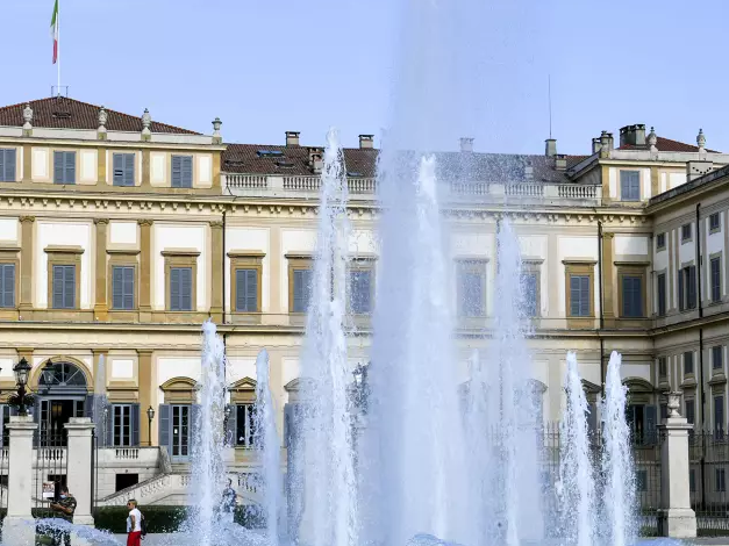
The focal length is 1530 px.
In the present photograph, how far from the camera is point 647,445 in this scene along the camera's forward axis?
51780mm

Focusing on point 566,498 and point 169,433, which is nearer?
point 566,498

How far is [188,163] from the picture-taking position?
51.5 meters

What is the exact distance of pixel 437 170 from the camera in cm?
2149

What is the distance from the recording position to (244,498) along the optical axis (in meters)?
39.7

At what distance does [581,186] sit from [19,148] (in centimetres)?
1921

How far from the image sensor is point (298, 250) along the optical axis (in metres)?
52.1

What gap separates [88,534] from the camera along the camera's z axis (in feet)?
62.7

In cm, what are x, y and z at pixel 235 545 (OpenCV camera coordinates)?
(-214, 453, 2547)

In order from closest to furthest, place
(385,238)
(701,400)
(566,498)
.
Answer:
(385,238), (566,498), (701,400)

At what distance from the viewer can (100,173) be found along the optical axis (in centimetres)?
5060

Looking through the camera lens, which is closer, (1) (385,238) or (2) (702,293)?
(1) (385,238)

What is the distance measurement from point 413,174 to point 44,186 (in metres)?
30.9

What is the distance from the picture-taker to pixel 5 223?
165 feet

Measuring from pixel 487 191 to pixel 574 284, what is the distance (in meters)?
5.53

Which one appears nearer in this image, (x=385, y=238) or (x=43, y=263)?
(x=385, y=238)

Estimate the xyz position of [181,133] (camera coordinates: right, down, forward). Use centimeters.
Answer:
(-610, -468, 5154)

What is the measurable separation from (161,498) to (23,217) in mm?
12320

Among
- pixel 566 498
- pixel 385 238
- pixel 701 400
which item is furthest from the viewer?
pixel 701 400

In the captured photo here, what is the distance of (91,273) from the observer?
50.6 meters

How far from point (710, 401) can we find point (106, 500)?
2030 cm

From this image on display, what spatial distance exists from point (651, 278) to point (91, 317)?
19.5 meters

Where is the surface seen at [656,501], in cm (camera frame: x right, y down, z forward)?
(827, 648, 4323)
